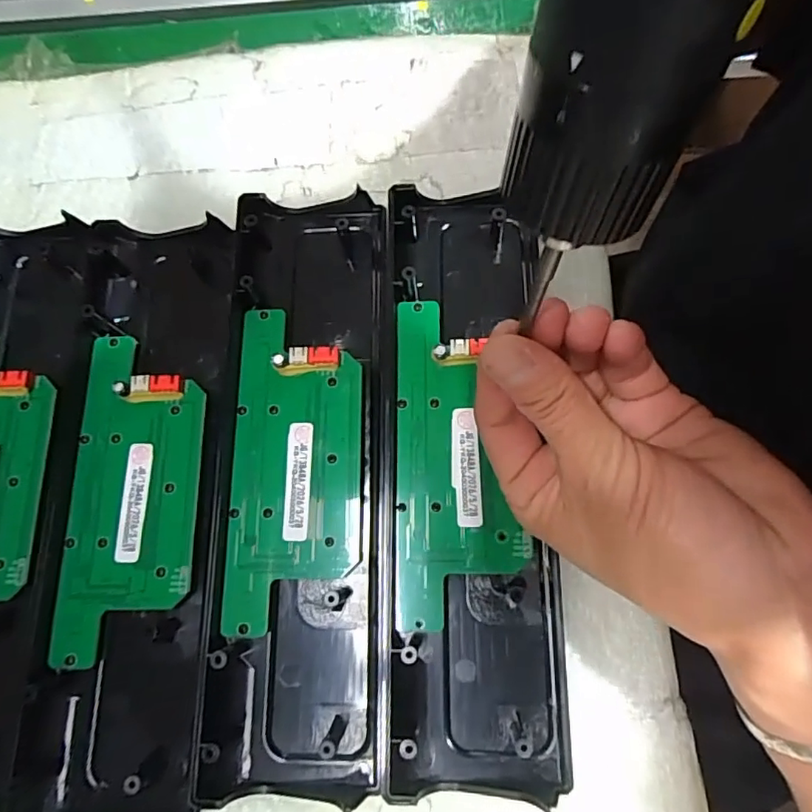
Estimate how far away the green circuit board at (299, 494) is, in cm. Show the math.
Edge pixels: (283, 310), (258, 637)
Physical size: about 13.9 cm
Apparent size = sqrt((283 - 258)^2 + (637 - 310)^2) = 328 px
Focal length: about 550 px
Distance from the camera = focal length * physical size / apparent size = 550 * 13.9 / 328 = 23.3 cm
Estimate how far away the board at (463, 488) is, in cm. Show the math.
Edge pixels: (434, 300), (434, 632)
Physical size: about 13.9 cm
Apparent size = 632 - 300 = 332 px
Distance from the camera = focal length * physical size / apparent size = 550 * 13.9 / 332 = 23.0 cm
